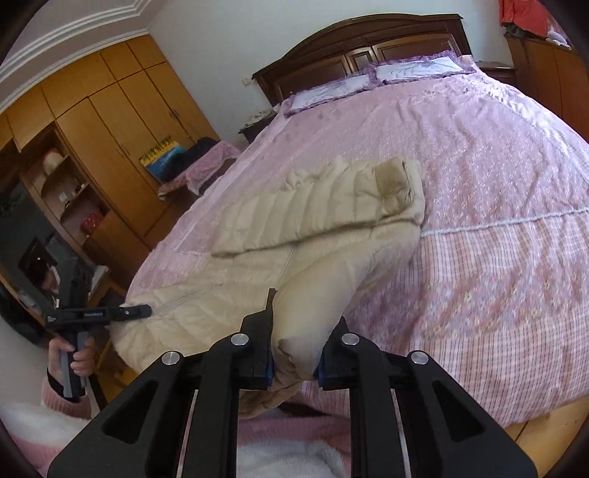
Query: Camera-to-point (474,320) range?
Result: 0.18 meters
Query: the camera and point (202,157) less than 4 meters apart?
Result: yes
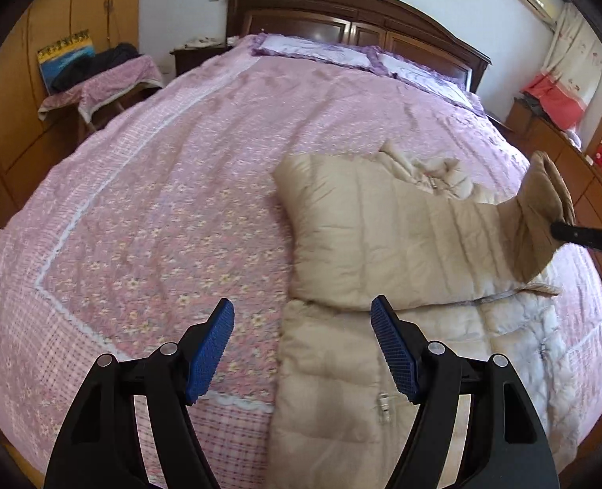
Query: Camera-to-point (227,84) range?
Result: 0.58 meters
Query: the camera and point (412,91) less than 0.4 meters apart?
Result: no
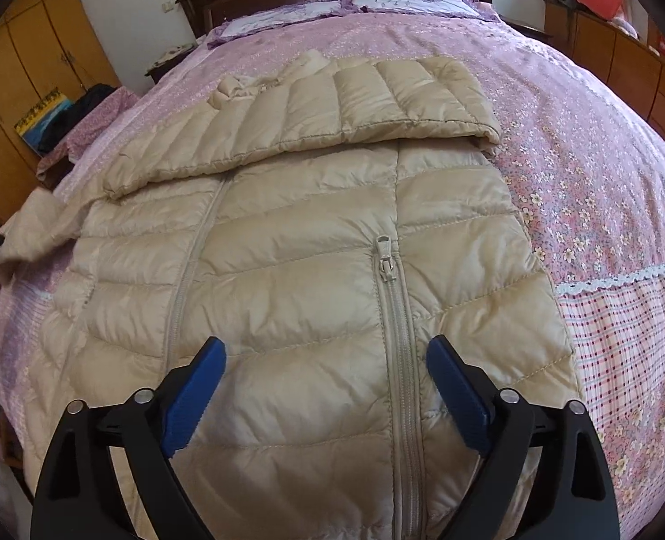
Query: Camera-to-point (366,351) range?
Result: 0.11 meters
Query: the camera and point (157,409) less than 0.029 meters apart?
Result: no
